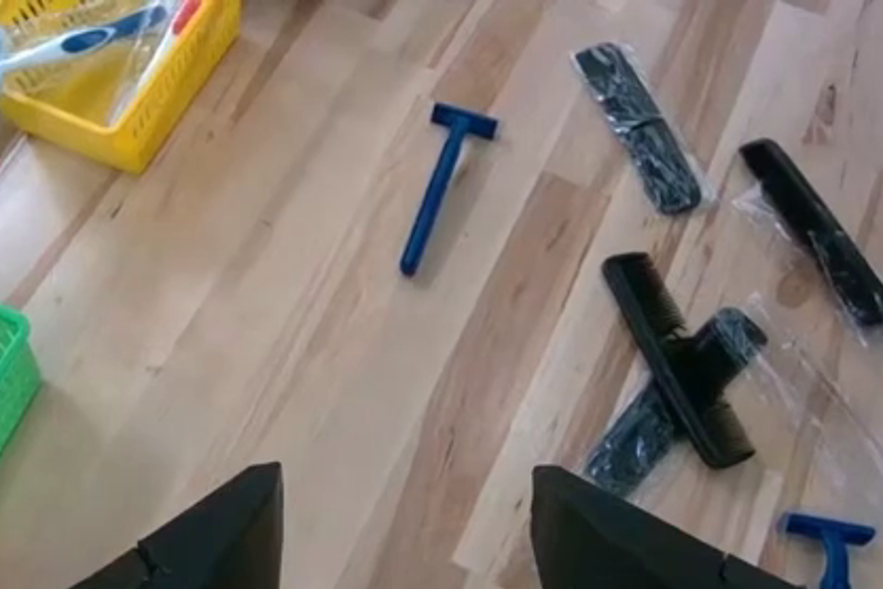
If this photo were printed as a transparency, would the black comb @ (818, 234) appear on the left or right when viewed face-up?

right

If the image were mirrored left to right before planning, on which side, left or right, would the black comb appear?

left

